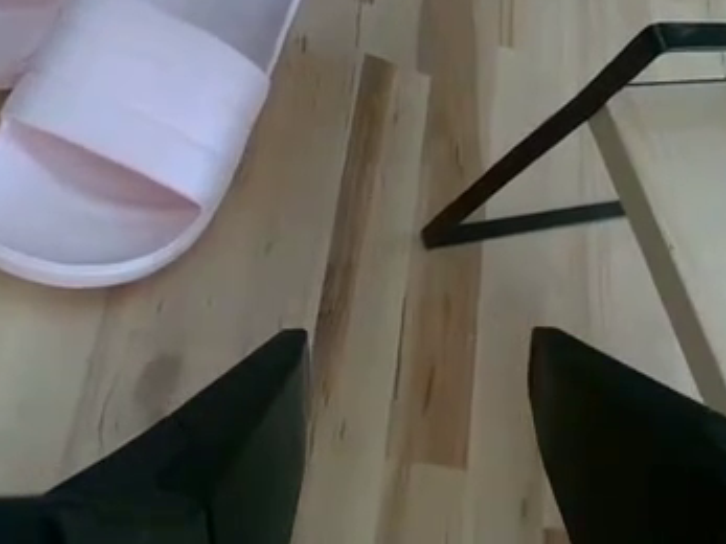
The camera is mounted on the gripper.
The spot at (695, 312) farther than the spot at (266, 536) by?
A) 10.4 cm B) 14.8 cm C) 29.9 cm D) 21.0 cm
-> B
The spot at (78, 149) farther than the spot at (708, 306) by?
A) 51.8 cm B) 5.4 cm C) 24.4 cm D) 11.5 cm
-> B
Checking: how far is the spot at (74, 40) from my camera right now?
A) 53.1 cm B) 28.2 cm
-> B
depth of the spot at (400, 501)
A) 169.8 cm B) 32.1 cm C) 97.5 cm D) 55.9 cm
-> B
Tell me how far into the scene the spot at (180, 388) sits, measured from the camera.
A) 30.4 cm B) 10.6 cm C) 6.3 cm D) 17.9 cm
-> A
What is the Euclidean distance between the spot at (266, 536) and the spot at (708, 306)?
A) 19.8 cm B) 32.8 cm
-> A
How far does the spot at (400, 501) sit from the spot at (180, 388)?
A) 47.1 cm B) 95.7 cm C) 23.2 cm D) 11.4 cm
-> D
